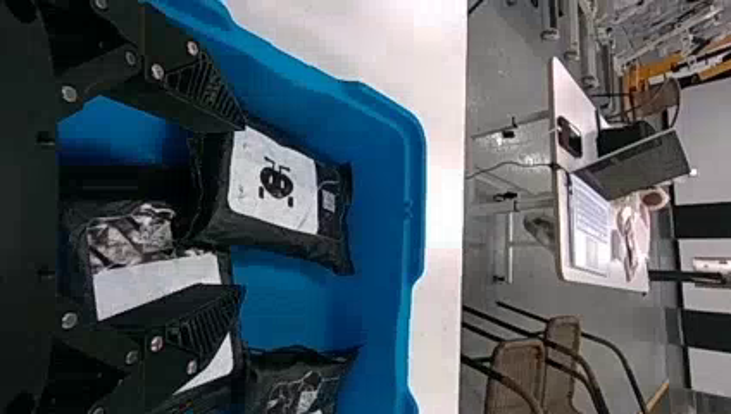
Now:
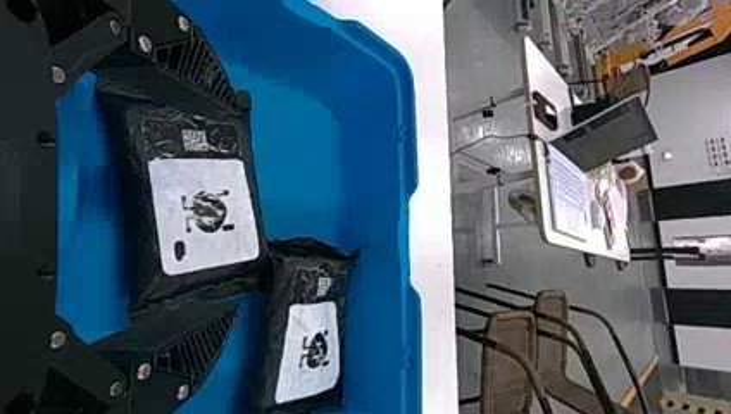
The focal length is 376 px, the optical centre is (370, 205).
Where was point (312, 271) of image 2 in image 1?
[294, 385]
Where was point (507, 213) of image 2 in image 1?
[522, 232]
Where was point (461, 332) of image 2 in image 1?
[466, 360]
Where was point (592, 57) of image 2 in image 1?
[620, 68]
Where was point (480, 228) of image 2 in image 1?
[493, 245]
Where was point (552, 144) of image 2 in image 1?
[575, 173]
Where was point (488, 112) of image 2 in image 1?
[509, 133]
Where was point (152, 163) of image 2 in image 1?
[91, 275]
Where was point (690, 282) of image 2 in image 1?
[708, 304]
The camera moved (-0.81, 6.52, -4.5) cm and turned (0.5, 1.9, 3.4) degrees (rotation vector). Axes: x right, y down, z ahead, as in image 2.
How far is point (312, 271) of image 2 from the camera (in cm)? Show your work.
Match in image 1: (294, 385)
Lens distortion: small
With the camera's turn undone = (294, 385) rotated by (-0.5, -1.9, -3.4) degrees = (292, 395)
Shift in y = 395 - 271 = 124 px
Pixels from centre = 395 - 205 = 190 px
Depth = (focal length · move down - pixels from centre · move ahead) / shift = (376 · 6.52 - 190 · (-4.5)) / 124 = (2451.52 - (-855)) / 124 = 3306.52 / 124 = 26.7 cm
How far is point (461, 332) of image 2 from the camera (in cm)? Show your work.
Match in image 1: (466, 360)
Lens distortion: small
With the camera's turn undone = (466, 360) rotated by (-0.5, -1.9, -3.4) degrees = (462, 357)
Shift in y = 357 - 332 = 25 px
Pixels from centre = 357 - 205 = 152 px
Depth = (focal length · move down - pixels from centre · move ahead) / shift = (376 · 6.52 - 152 · (-4.5)) / 25 = (2451.52 - (-684)) / 25 = 3135.52 / 25 = 125.4 cm
